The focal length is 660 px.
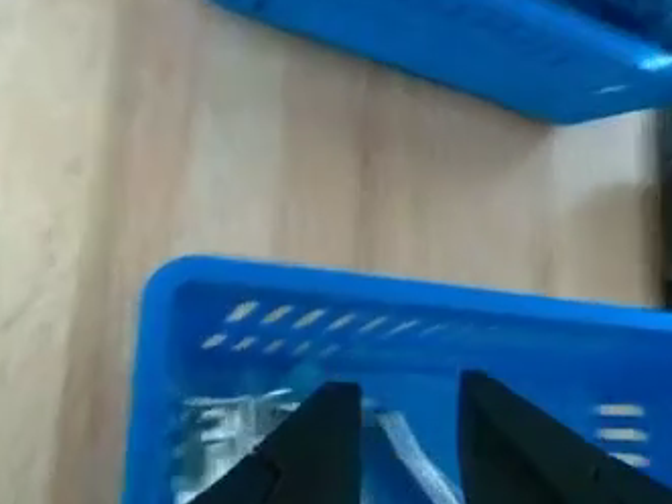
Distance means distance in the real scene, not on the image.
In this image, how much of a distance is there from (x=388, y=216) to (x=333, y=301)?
77 mm

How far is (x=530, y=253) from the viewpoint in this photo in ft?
0.698

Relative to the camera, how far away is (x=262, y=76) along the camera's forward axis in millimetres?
190

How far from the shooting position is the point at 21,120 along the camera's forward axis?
0.163 meters

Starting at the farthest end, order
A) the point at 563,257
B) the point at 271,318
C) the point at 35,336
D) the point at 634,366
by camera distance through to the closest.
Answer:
the point at 563,257 > the point at 634,366 > the point at 35,336 > the point at 271,318

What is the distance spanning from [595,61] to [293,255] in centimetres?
9.4

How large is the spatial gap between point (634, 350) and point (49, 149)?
155mm

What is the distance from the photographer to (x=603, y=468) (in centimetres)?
7.0

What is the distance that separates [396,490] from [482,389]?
87 mm

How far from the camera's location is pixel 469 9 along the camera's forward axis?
0.158 m

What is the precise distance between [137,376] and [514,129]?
0.160 meters

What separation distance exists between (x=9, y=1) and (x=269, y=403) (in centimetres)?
12.1

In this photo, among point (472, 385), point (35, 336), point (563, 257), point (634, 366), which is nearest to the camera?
point (472, 385)

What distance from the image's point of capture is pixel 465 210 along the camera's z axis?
0.676 ft

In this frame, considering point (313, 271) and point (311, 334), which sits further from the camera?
point (311, 334)

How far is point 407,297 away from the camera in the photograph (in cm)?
12.4

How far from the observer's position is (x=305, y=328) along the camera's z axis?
0.454 ft

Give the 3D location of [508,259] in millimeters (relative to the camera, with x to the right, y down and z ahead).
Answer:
(55, 2, 209)

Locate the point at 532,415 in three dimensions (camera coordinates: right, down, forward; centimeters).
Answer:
(2.6, 2.2, 8.7)

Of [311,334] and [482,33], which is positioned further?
[482,33]

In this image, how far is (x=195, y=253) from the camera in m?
0.172

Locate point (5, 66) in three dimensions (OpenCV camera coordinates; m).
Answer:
(-0.082, -0.046, 0.165)

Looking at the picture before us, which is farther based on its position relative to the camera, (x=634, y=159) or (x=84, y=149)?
(x=634, y=159)
